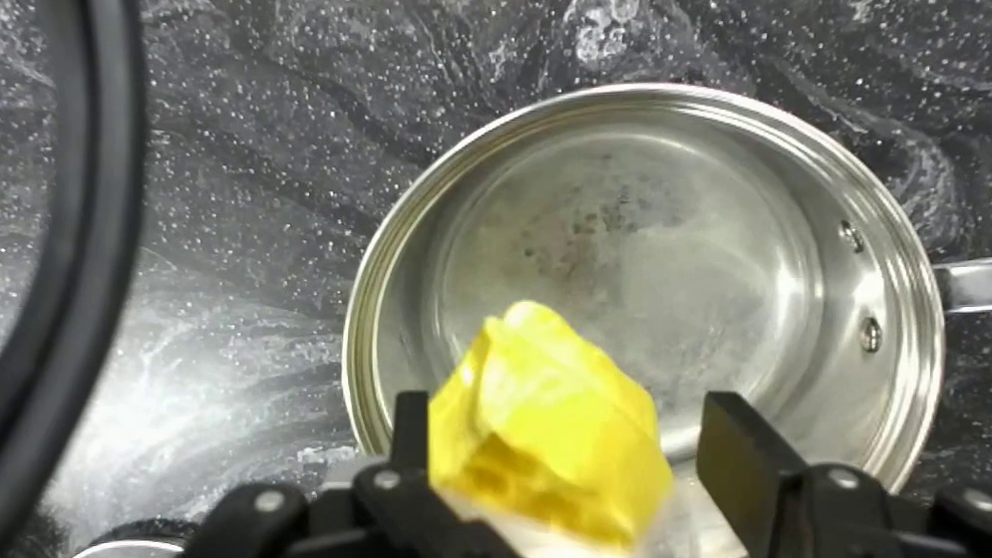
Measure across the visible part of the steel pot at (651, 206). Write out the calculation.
Physical size ≈ 17.3 cm
Opposite edges: (386, 218), (914, 462)
Apparent size = √((914 − 386)² + (462 − 218)²) = 582 px
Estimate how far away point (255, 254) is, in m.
0.341
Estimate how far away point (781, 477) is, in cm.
12.9
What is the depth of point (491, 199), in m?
0.305
